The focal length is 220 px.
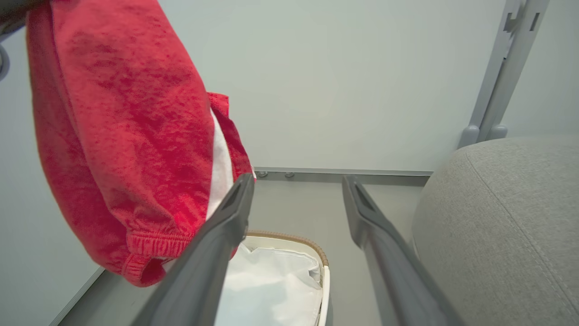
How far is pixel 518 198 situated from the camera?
0.825ft

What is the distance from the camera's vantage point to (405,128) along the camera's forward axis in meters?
0.617

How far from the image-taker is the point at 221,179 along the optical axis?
16.8 cm

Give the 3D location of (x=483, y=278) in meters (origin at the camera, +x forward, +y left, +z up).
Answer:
(0.241, -0.218, -0.129)

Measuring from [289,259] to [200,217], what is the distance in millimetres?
372

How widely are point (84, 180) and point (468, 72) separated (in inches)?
27.69

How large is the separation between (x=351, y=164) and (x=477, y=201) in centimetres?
44.2

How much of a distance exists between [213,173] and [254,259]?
39.8 centimetres

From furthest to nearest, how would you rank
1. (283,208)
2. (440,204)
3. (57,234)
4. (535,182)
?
(283,208), (57,234), (440,204), (535,182)

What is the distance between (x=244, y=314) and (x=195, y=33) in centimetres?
68.7

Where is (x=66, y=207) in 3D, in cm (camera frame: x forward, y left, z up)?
(14.4, 15.1, -3.0)

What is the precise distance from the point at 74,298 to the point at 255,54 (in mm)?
737

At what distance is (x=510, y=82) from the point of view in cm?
49.8

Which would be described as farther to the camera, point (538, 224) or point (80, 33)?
point (538, 224)

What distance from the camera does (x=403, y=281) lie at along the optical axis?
60 millimetres

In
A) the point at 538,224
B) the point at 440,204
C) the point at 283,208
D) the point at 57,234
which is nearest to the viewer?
the point at 538,224

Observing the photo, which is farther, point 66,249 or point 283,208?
point 283,208

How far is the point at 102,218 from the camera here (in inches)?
6.05

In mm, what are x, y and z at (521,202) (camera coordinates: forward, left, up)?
(247, -269, -45)

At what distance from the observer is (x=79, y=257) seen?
1.634ft

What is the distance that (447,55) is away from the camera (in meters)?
0.499

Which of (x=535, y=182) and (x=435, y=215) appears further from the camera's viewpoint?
(x=435, y=215)

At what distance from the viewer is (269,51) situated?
1.897ft
